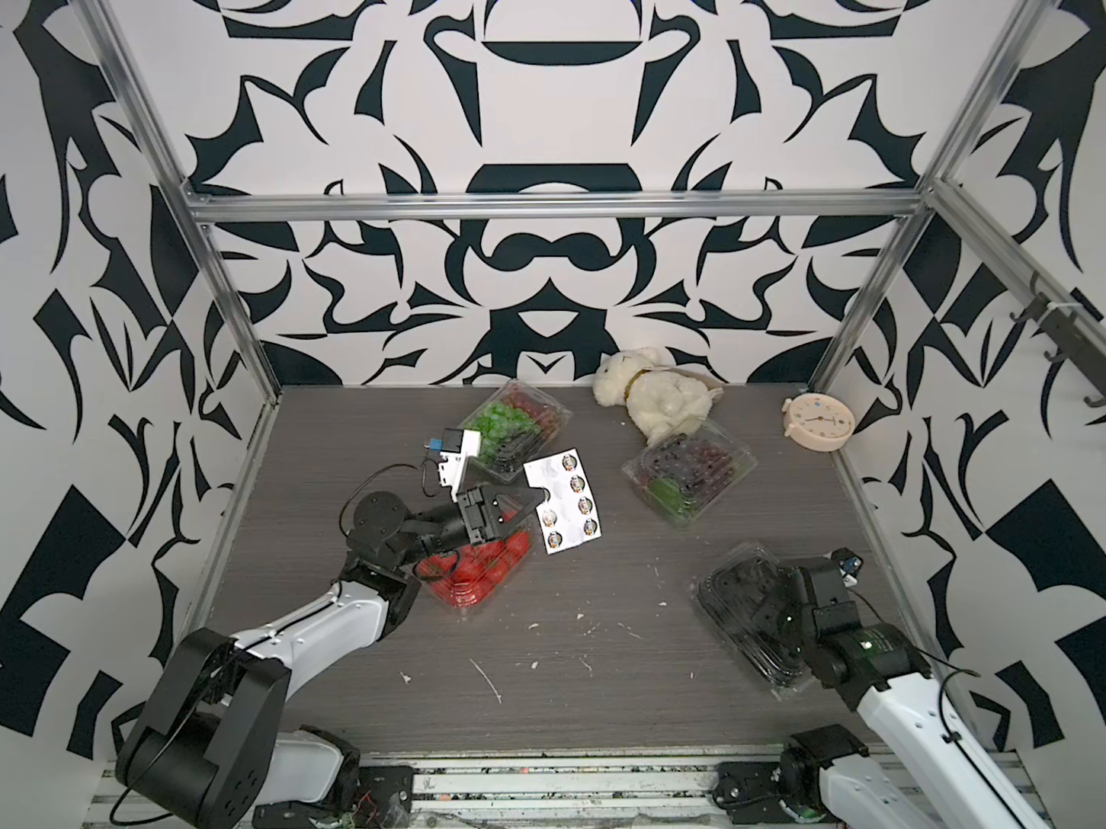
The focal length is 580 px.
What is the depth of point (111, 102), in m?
0.803
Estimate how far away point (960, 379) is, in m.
0.881
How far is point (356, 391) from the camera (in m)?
1.249
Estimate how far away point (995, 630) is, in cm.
69.7
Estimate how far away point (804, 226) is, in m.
0.995
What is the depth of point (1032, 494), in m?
0.759
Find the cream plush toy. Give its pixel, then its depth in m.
(665, 397), 1.063 m
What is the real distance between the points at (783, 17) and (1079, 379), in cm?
58.0
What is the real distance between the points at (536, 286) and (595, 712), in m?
0.739
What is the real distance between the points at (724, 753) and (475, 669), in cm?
37.1
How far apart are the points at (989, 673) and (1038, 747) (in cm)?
9.6
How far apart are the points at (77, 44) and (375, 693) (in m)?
0.954
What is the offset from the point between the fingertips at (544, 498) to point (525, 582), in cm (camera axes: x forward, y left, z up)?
23.9, 2.2, -16.0
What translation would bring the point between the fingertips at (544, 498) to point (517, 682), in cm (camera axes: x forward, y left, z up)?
14.3, 3.4, -28.5
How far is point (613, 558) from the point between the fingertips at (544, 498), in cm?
32.2
